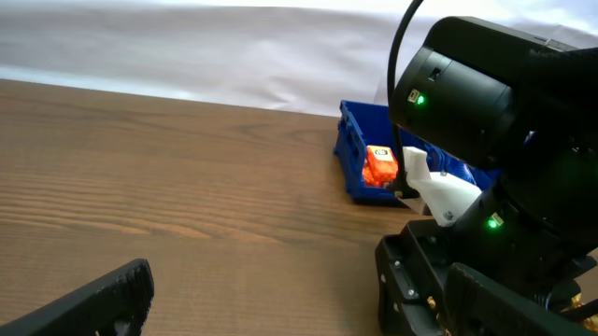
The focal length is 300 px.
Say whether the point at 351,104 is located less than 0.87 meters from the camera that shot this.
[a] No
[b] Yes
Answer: b
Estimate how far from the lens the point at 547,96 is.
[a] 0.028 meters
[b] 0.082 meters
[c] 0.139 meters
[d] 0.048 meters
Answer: c
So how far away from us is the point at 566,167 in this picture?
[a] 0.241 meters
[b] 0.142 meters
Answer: b
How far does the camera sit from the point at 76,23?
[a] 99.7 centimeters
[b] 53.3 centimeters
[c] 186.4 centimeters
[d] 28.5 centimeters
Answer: b
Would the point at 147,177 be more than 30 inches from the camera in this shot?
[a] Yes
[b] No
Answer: b
